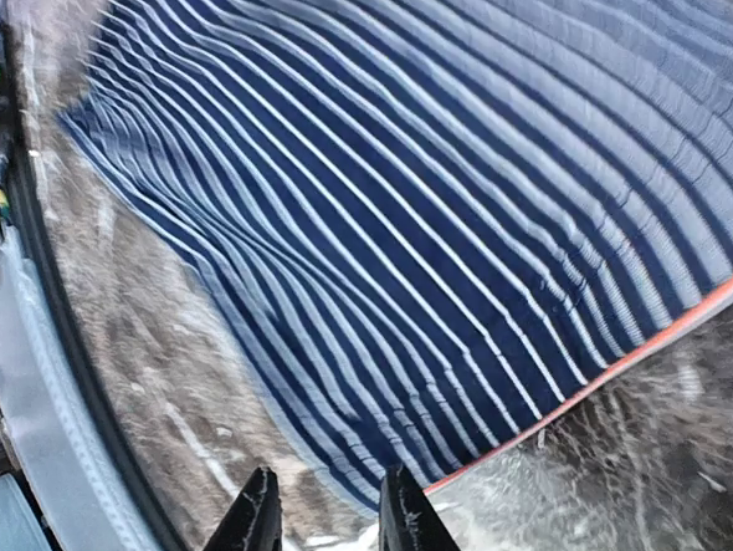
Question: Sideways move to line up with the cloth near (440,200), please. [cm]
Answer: right by 2.7

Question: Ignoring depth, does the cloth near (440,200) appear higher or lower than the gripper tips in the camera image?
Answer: higher

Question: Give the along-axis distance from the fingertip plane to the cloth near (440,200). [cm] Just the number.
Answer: 3.9

